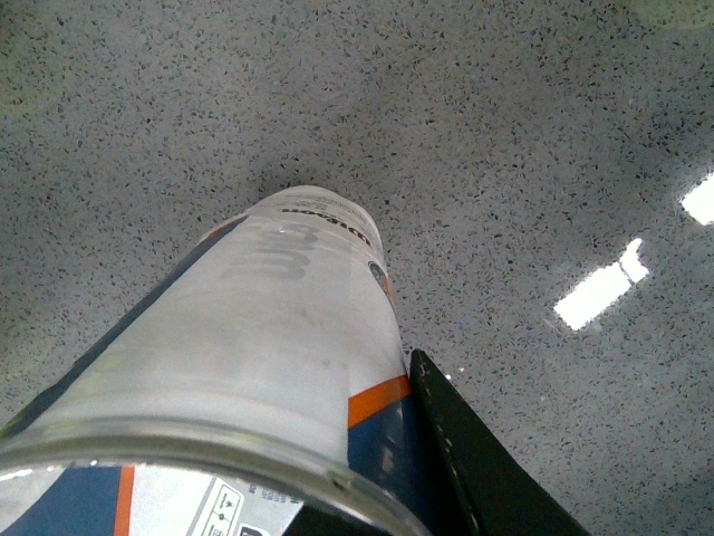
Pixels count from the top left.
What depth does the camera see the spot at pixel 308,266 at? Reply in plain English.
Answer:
Its depth is about 10.0 cm.
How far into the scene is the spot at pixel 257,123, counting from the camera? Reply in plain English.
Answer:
It's 24.1 cm away.
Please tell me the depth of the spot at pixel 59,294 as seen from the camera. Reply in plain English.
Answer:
Roughly 27.0 cm from the viewpoint.
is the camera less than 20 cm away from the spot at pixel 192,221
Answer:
No
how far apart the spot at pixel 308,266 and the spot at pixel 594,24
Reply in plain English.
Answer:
The distance is about 21.8 cm.
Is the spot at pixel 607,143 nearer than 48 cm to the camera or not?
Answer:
Yes
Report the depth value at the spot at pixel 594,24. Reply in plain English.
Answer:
I'd say 22.2 cm.
